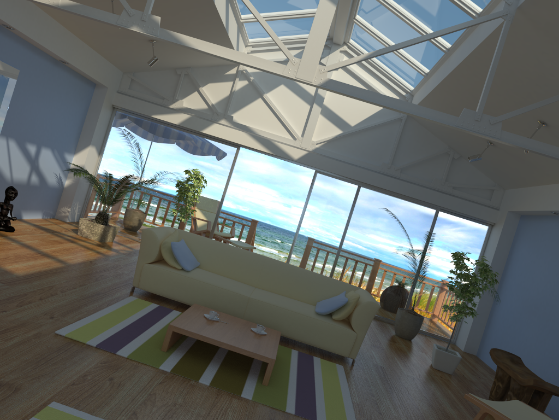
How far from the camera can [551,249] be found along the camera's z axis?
6.07 meters

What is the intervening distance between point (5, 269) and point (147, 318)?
1345mm

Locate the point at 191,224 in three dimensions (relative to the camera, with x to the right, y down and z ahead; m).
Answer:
(-1.44, 0.24, 7.91)

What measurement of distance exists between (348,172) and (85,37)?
13.8 feet

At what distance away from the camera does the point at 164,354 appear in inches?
134

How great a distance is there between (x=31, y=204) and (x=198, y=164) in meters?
2.52

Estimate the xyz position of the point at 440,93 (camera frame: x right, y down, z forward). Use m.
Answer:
(2.03, -1.47, 6.11)

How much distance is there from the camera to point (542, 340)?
5.64 m

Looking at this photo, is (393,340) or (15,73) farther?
(393,340)

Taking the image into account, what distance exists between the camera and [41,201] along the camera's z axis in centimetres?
709

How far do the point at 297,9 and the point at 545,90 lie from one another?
3.52 meters

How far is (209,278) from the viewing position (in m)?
4.80

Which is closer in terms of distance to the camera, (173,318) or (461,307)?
(173,318)

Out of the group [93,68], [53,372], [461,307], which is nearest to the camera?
[53,372]

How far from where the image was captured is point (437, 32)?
375cm

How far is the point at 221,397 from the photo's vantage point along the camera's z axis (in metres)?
3.03

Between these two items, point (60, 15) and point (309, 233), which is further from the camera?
point (309, 233)

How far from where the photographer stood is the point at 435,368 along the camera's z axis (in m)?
5.57

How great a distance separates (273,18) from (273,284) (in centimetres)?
381

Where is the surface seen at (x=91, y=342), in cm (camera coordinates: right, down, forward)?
(-125, 88, 321)

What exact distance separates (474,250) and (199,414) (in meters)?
6.11

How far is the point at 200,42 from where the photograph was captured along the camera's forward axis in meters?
3.85

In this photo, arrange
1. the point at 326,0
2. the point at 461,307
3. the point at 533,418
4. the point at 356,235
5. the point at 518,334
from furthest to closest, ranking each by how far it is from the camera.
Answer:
the point at 356,235, the point at 518,334, the point at 461,307, the point at 326,0, the point at 533,418
